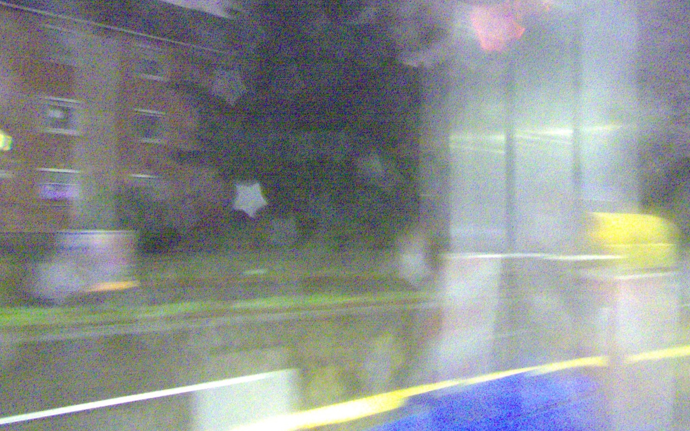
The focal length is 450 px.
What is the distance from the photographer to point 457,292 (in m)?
3.50

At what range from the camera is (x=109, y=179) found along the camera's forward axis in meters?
18.9

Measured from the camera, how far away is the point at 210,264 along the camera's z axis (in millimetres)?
10631

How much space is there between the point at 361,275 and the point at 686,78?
9.63 meters

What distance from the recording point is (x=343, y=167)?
598 inches

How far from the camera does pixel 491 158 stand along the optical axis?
326cm

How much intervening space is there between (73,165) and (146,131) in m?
6.19

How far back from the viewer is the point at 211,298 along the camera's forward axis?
25.6ft

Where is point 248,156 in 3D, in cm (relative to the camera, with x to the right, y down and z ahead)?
(-303, -177, 1398)

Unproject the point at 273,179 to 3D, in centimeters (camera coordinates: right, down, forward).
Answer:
(-222, -107, 1389)

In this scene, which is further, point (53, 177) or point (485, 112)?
point (53, 177)

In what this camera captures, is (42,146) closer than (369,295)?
No

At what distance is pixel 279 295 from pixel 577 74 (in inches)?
257

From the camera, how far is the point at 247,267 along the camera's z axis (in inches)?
435

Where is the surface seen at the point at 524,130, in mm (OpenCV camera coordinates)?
(1188, -538, 3040)

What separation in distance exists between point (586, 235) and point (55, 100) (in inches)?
816

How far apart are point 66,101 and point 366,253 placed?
47.1 feet

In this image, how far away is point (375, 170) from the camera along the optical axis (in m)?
15.3

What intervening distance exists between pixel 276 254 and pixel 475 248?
1051 centimetres

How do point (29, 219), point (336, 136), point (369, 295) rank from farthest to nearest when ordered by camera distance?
point (29, 219), point (336, 136), point (369, 295)

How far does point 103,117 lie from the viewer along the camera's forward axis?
18.8 metres

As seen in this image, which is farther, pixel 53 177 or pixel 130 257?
pixel 53 177

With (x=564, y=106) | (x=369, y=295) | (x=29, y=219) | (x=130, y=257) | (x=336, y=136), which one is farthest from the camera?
(x=29, y=219)
